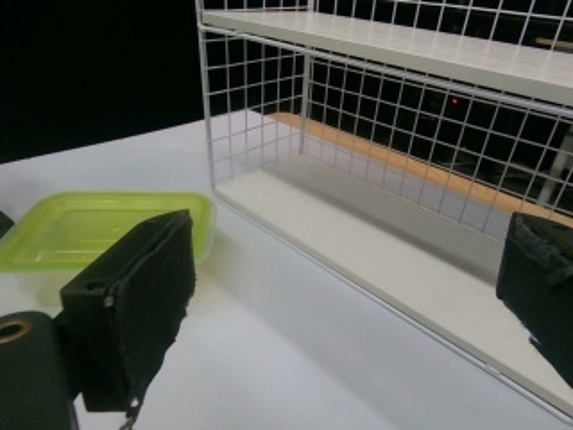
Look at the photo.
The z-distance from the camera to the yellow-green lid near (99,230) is 36.4 cm.
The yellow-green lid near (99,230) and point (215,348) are 16.4 cm apart.
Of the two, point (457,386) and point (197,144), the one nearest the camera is point (457,386).
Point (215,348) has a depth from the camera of 28.8 cm.
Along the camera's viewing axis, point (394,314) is 32.0 cm out.
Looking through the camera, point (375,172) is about 51.5 cm away.
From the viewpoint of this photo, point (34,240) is 31.7 cm away.
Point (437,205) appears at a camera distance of 44.8 cm.
